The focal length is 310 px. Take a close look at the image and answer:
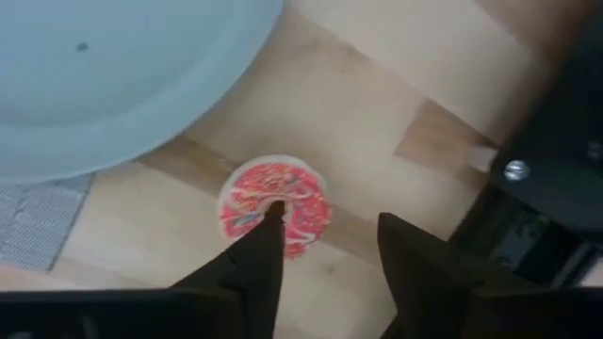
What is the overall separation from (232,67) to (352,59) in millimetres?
54

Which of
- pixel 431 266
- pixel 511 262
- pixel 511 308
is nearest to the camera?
pixel 511 308

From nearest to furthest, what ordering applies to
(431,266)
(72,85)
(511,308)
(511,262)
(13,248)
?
(511,308) < (431,266) < (72,85) < (13,248) < (511,262)

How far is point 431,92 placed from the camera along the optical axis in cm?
14.6

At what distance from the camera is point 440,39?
139 mm

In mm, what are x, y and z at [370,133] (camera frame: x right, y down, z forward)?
(33, -18, 147)

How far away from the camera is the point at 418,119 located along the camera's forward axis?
0.15 meters

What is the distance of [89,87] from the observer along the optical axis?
0.12 meters

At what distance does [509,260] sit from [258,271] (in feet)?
0.49

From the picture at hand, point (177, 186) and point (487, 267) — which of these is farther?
point (177, 186)

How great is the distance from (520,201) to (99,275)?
20.7 centimetres

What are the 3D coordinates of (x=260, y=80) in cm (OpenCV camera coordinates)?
(-1.8, -3.9, 13.1)

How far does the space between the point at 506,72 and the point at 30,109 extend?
0.681 ft

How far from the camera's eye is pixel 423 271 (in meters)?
0.07

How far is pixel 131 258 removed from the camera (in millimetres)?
146

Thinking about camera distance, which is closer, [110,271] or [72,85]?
[72,85]

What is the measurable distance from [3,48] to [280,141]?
10.6cm

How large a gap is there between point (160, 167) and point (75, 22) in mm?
61

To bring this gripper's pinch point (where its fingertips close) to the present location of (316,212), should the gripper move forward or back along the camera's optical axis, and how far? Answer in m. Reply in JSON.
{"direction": "forward", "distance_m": 0.024}

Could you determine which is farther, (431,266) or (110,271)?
(110,271)

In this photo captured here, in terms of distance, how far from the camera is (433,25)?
136mm

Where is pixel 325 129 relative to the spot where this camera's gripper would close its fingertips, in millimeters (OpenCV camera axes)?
(0, -38, 34)

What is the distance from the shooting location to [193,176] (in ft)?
0.45

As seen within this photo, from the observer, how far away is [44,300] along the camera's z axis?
3.5cm

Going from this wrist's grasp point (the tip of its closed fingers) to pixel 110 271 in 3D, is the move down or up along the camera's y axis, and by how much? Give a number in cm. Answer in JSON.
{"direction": "down", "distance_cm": 3.0}

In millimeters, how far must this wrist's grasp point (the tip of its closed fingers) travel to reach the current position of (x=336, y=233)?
55

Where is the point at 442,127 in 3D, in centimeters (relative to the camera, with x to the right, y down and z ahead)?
(7.1, -2.2, 15.3)
